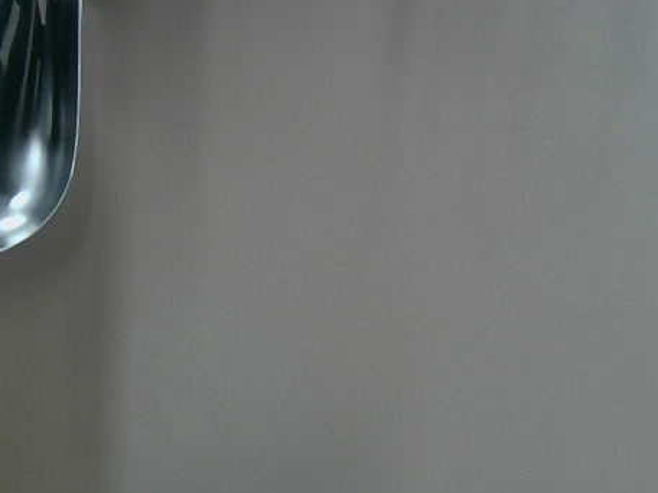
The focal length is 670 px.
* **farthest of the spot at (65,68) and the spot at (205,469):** the spot at (205,469)
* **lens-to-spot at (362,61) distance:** 13.6 in
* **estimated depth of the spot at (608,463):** 16.4 in
